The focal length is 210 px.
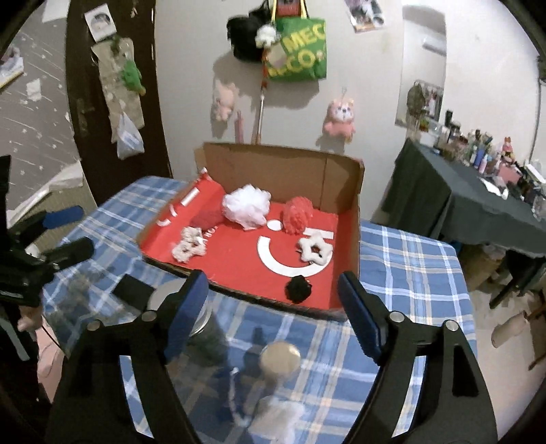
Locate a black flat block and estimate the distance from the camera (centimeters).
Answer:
(133, 287), 23.1 centimeters

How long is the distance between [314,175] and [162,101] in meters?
1.637

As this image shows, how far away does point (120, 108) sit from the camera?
39.85 inches

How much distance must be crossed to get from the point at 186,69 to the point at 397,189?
5.466ft

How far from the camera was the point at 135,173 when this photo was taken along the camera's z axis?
4.480 ft

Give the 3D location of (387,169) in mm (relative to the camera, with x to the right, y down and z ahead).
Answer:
(755, -314, 1190)

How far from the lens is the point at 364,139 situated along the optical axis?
114.0 centimetres

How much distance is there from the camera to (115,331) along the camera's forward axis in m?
0.058

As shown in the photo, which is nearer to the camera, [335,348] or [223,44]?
[335,348]

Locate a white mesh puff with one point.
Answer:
(246, 204)

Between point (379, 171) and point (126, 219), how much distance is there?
4.465ft

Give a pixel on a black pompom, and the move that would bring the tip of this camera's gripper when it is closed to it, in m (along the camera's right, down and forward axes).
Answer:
(299, 289), offset (0.038, 0.063, 0.153)

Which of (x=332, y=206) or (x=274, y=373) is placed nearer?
(x=274, y=373)

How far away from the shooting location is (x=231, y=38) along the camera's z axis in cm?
81.4

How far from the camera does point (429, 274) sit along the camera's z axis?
31.2cm

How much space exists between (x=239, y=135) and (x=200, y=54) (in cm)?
69.6

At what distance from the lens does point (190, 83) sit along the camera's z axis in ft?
4.058

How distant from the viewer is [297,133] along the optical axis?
1.264 meters

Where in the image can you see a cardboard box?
(355, 218)

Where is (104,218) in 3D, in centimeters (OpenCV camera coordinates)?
(-46.3, 0.2, 45.2)

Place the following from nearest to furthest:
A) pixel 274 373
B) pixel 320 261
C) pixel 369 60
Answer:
pixel 274 373
pixel 320 261
pixel 369 60

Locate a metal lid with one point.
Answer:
[201, 317]

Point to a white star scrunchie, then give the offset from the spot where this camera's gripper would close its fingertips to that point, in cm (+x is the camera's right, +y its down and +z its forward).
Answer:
(315, 249), offset (7.9, 2.0, 24.4)
